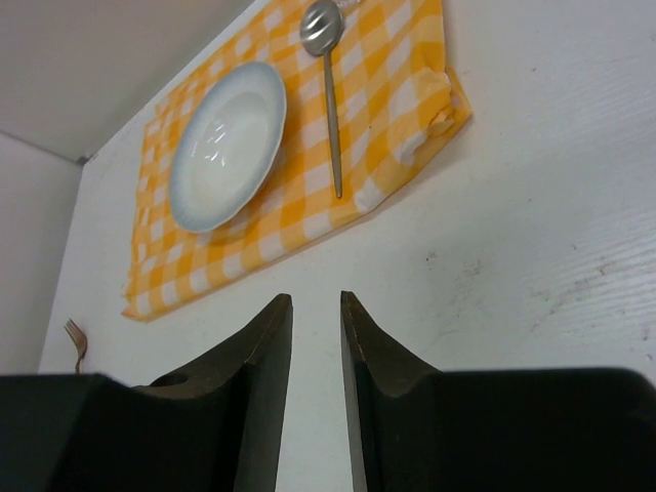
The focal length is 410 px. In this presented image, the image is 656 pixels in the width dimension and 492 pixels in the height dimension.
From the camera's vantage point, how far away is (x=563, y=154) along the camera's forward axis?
0.228 meters

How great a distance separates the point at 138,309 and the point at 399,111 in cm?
37.0

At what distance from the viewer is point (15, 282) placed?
0.746 m

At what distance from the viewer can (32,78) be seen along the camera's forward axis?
2.178 feet

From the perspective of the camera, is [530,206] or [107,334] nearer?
[530,206]

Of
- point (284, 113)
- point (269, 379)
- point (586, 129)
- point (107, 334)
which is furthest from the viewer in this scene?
point (107, 334)

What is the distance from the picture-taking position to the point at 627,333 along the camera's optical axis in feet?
0.615

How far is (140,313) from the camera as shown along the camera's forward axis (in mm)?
465

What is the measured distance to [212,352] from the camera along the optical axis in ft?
0.305

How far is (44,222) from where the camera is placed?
0.812 meters

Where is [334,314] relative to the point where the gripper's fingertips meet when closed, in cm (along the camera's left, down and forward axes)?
(-0.9, 2.9, 15.3)

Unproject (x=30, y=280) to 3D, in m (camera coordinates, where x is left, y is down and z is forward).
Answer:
(0.572, 0.060, 0.764)

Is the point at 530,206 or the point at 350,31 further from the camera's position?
the point at 350,31

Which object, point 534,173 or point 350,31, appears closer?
point 534,173

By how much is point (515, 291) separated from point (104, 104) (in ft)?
2.525

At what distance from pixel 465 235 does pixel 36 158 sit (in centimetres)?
92.6

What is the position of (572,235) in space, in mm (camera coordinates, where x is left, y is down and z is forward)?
(-129, -7, 214)

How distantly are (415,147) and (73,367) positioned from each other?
1.933 ft

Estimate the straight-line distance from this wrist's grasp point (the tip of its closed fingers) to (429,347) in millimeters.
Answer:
125

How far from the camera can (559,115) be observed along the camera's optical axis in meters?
0.235

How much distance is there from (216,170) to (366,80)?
19.0 centimetres

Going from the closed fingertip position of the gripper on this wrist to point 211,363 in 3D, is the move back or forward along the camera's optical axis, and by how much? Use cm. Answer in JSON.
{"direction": "back", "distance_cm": 6.5}

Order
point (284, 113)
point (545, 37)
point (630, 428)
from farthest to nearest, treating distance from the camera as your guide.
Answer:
point (284, 113)
point (545, 37)
point (630, 428)

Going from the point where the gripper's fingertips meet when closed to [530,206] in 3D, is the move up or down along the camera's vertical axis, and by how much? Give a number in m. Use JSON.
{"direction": "up", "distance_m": 0.044}

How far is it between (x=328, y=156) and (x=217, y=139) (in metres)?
0.161

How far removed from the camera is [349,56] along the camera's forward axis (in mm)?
358

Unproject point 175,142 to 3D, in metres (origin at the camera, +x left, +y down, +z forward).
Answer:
(0.206, -0.142, 0.540)
